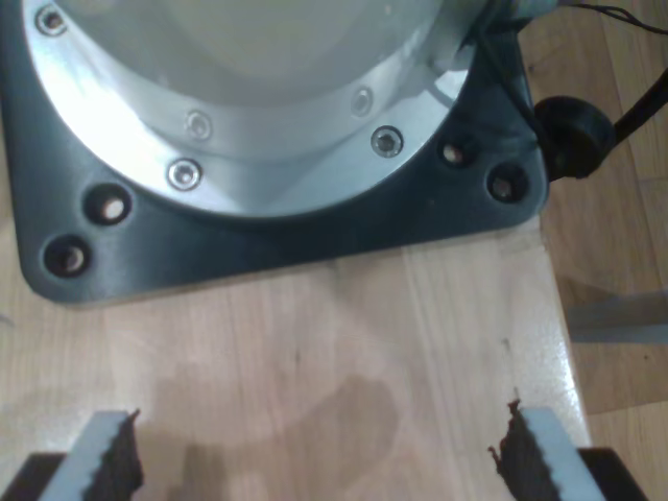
Give the 3D distance separating the wooden counter at (314, 346) and the round metal flange at (282, 186). Give it in cm. Answer in JSON. Answer: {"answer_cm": 5.2}
Please report the distance between the lens and the round metal flange at (282, 186). Give it in cm. Answer in JSON. Answer: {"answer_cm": 15.0}
What's the distance between the spot at pixel (132, 159) and the dark base plate at (262, 240)? Give it in cm. Answer in JSON. Answer: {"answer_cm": 3.8}
What's the z-distance of the dark base plate at (262, 240) from the camera? Give it in cm. Answer in JSON. Answer: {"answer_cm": 16.2}
Is the wooden counter at (314, 346) at a shallower depth than the spot at pixel (40, 461)? Answer in JSON. Answer: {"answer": false}
How far is the spot at pixel (573, 249) away from the spot at pixel (294, 474)? Give it in cm. Answer in JSON. Answer: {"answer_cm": 85.7}
Which is farther away in this picture, the spot at pixel (573, 249) or the spot at pixel (286, 403)? Answer in JSON. Answer: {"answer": "spot at pixel (573, 249)"}
How far is the spot at pixel (526, 477) from me, looking through this camera? Give it in cm. Answer in JSON. Answer: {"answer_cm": 11.5}
